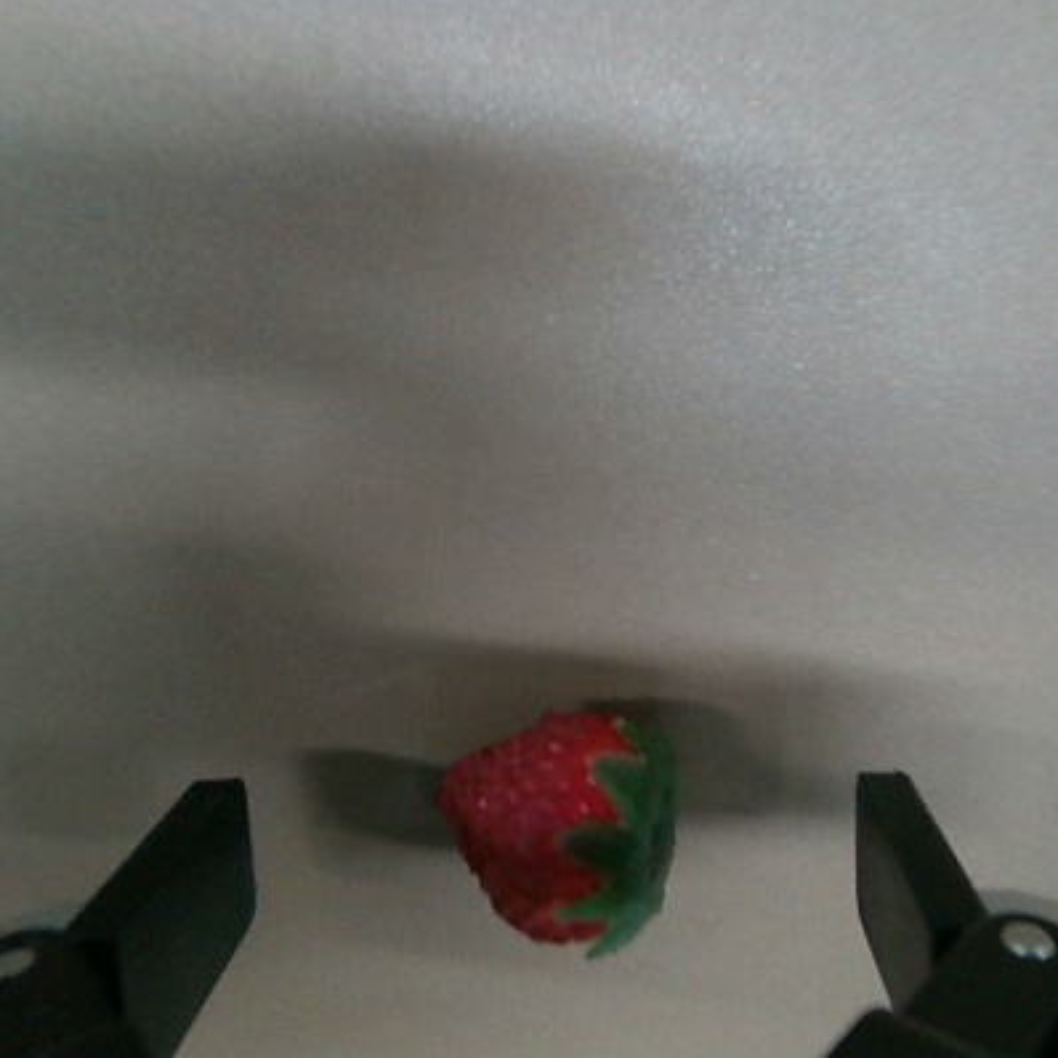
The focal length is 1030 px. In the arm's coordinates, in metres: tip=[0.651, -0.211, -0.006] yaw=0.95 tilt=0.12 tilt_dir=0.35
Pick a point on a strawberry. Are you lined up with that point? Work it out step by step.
Strawberry: pixel (559, 812)
Going straight down, the gripper lands at: (555, 798)
Offset right in the picture: about 0.000 m
Offset up in the picture: about 0.010 m
Picture right, in the arm's axes = (cos(yaw), sin(yaw)) = (cos(0.95), sin(0.95)) = (0.582, 0.813)
Picture up, in the arm's axes = (-sin(yaw), cos(yaw)) = (-0.813, 0.582)
Move = offset right * picture right + offset up * picture up = 0.000 * (0.582, 0.813) + 0.010 * (-0.813, 0.582) = (-0.008, 0.006) m
Goal = tip + move = (0.651, -0.211) + (-0.008, 0.006) = (0.643, -0.205) m
Length of the move = sqrt((-0.008)^2 + 0.006^2) = 0.010 m
Lined up (within 0.02 m)? 0.010 < 0.02, so yes
